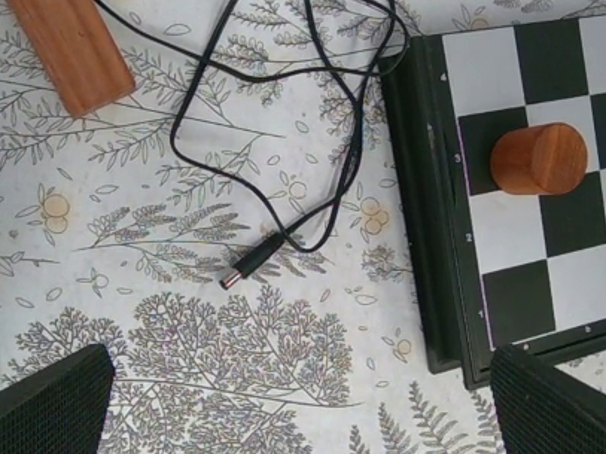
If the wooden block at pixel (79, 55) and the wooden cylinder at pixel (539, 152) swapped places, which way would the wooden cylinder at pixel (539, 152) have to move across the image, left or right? left
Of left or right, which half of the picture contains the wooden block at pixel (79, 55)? left
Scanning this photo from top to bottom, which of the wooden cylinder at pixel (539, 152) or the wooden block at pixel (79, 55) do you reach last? the wooden cylinder
